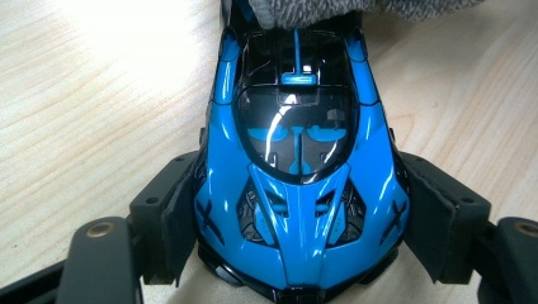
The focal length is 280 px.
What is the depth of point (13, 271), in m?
0.095
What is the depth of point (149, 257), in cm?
6.5
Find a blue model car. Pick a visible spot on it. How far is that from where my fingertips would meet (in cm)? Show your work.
Where the fingertips would meet: at (292, 170), depth ≈ 11.4 cm
Blue model car: at (301, 193), depth ≈ 7.2 cm
Forward = object depth − fingertip depth = 7.2 − 11.4 = -4.2 cm
Right of the fingertips ≈ -0.1 cm
Down from the fingertips ≈ 0.3 cm
Straight-line distance = √(forward² + right² + down²) = √((-4.2)² + (-0.1)² + 0.3²) = 4.2 cm
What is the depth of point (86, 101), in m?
0.132
